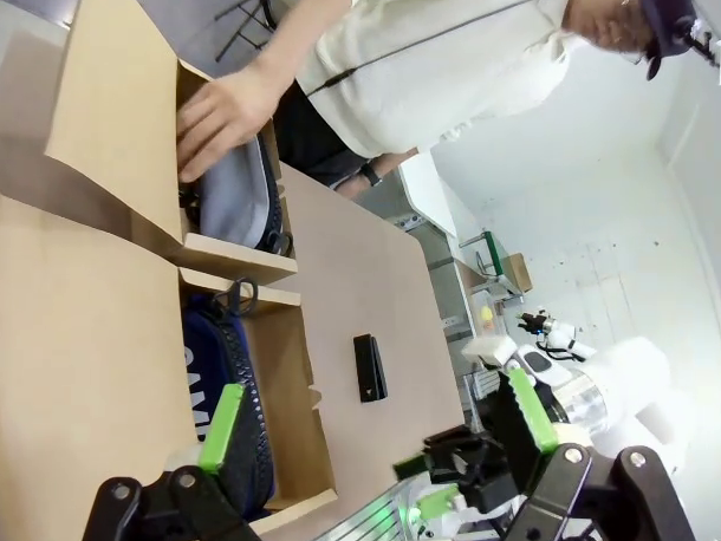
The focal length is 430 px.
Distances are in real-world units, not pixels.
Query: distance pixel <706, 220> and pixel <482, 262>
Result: 1984 millimetres
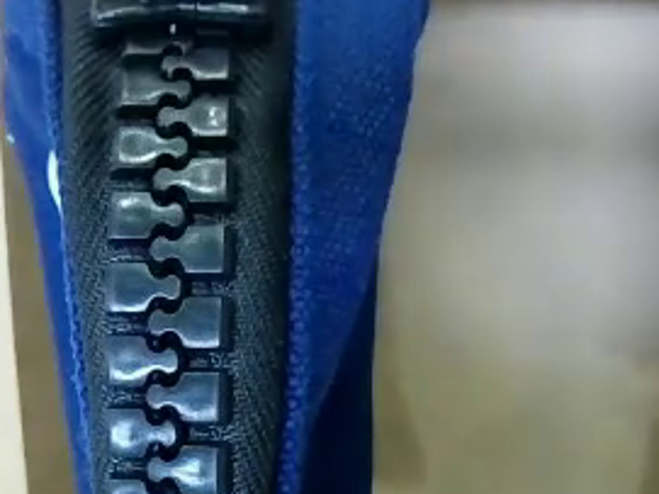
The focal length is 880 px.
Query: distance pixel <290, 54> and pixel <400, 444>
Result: 191 millimetres
